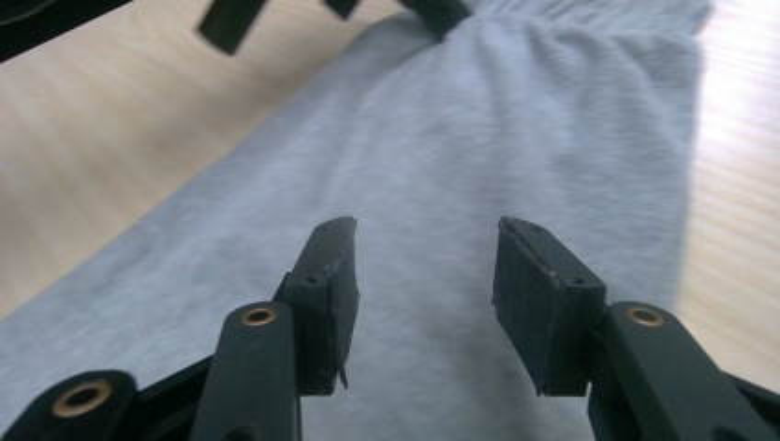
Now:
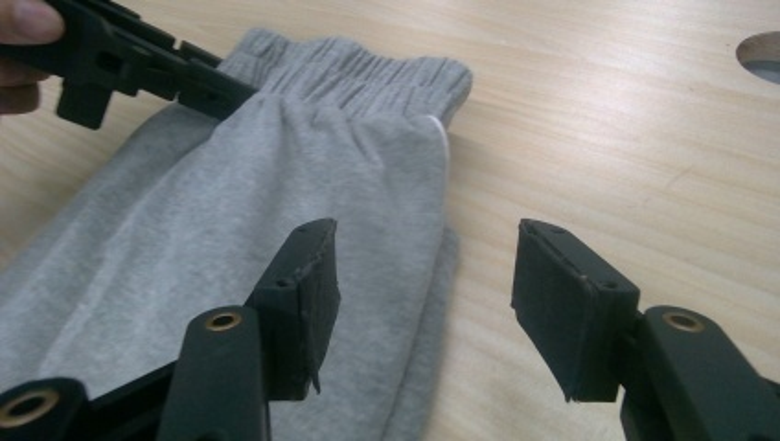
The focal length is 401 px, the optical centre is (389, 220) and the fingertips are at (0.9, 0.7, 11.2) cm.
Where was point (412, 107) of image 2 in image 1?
[661, 28]
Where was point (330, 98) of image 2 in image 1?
[565, 19]
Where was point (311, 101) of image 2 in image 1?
[547, 20]
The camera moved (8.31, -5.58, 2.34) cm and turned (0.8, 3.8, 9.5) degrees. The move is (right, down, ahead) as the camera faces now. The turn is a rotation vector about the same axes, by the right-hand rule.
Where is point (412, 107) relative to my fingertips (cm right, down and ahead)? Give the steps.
Match in image 1: (661, 28)
Lens distortion: small
Corrected for the turn = (661, 28) rotated by (-0.8, -3.8, -9.5) degrees = (589, 4)
Disparity in x = 589 − 412 = 177 px
Pixels from centre = 589 − 389 = 200 px
Depth = (focal length × move right − pixels from centre × move ahead) ÷ disparity = (401 × 8.31 − 200 × 2.34) ÷ 177 = (3332.31 − 468) ÷ 177 = 2864.31 ÷ 177 = 16.2 cm
Right of the camera = (x − centre x) × depth ÷ focal length = (412 − 389) × 16.2 ÷ 401 = 0.9 cm
Down from the camera = (y − centre y) × depth ÷ focal length = (107 − 220) × 16.2 ÷ 401 = -4.6 cm
From the fingertips = (right, down, depth) − fingertips = (0.9, -4.6, 16.2) − (0.9, 0.7, 11.2) = (0.0, -5.3, 5.0) cm
Between the fingers? no
